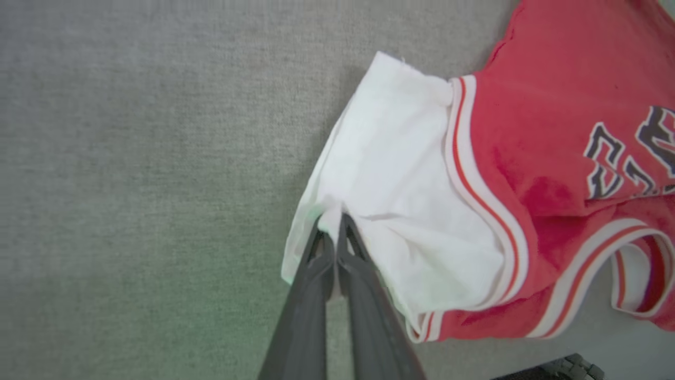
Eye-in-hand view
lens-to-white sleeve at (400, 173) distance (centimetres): 14.5
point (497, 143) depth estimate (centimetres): 15.8
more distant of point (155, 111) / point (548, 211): point (548, 211)
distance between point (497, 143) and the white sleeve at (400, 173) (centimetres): 6.7
